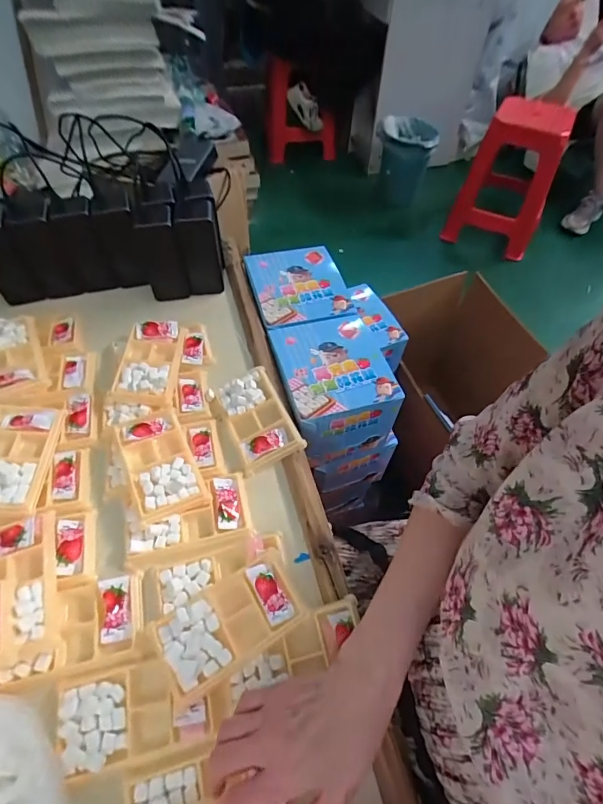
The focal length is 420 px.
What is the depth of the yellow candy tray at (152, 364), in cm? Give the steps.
Endpoints: (171, 321), (152, 407)
Real size: about 11.9 cm
Apparent size = sqrt((171 - 152)^2 + (407 - 321)^2) = 88 px
Distance = focal length * real size / apparent size = 420 * 11.9 / 88 = 56.8 cm
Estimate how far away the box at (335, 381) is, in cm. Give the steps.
Endpoints: (317, 321), (361, 447)
Real size: about 19.5 cm
Apparent size = sqrt((361 - 317)^2 + (447 - 321)^2) = 133 px
Distance = focal length * real size / apparent size = 420 * 19.5 / 133 = 61.6 cm
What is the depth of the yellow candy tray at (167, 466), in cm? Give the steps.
Endpoints: (139, 420), (178, 513)
Real size: about 11.7 cm
Apparent size = sqrt((178 - 139)^2 + (513 - 420)^2) = 101 px
Distance = focal length * real size / apparent size = 420 * 11.7 / 101 = 48.7 cm
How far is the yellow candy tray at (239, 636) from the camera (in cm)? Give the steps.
Endpoints: (164, 662), (289, 587)
Real size: about 13.6 cm
Apparent size = sqrt((289 - 164)^2 + (662 - 587)^2) = 146 px
Distance = focal length * real size / apparent size = 420 * 13.6 / 146 = 39.1 cm
